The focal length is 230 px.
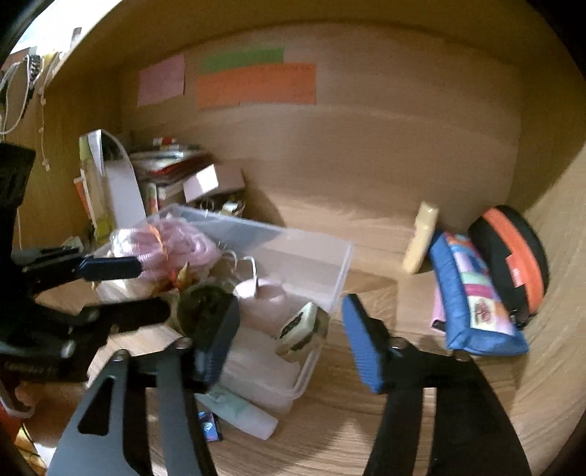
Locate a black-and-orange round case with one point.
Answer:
(513, 256)

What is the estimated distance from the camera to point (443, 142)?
22.8 centimetres

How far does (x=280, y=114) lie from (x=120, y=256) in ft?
0.892

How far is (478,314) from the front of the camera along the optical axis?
148 mm

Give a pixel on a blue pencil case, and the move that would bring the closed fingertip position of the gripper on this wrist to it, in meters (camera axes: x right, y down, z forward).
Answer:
[473, 297], offset (0.176, 0.016, 0.032)

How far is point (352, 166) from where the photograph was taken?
29.5 centimetres

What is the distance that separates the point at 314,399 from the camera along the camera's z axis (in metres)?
0.154

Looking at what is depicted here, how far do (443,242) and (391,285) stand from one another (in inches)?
3.53

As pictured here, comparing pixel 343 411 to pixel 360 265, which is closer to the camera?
pixel 343 411

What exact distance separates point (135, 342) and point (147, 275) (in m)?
0.088

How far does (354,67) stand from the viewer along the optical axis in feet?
0.721

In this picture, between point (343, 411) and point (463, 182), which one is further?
point (463, 182)

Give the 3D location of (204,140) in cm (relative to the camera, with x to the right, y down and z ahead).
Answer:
(-14.8, -17.9, 34.4)

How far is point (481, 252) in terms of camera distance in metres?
0.201

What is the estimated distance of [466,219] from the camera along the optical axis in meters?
0.262

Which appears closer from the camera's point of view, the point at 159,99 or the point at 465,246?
the point at 465,246

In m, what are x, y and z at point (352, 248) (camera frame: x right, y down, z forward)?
(0.061, 0.005, 0.214)

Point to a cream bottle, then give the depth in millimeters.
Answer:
[421, 237], 256 millimeters

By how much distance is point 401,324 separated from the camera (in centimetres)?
21.8

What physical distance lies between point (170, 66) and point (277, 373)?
19.18 inches
